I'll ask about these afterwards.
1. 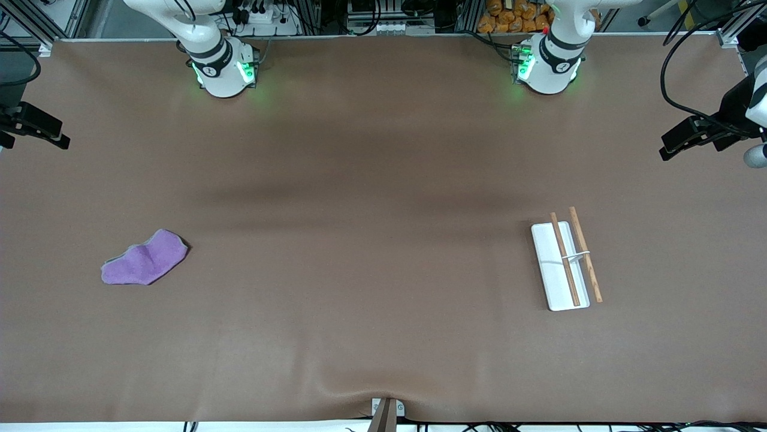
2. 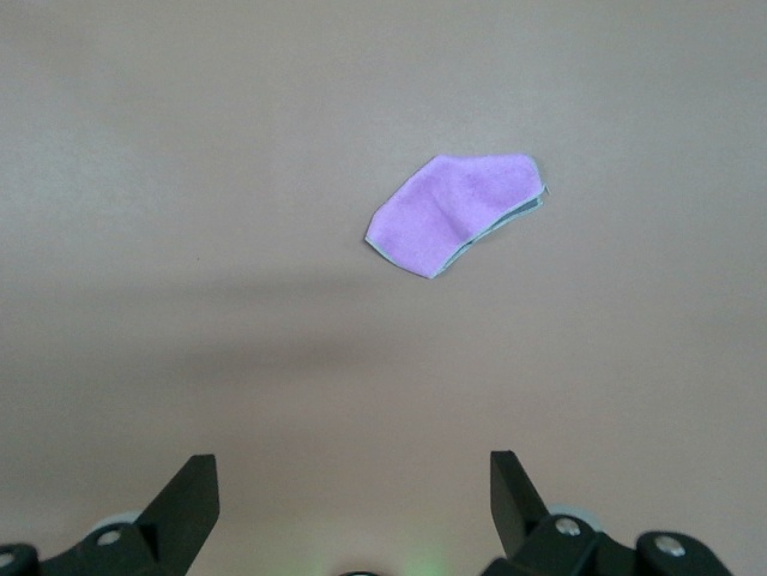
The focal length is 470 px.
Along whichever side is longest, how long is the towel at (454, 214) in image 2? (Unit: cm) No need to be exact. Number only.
23
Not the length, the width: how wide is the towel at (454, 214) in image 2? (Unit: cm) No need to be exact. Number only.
11
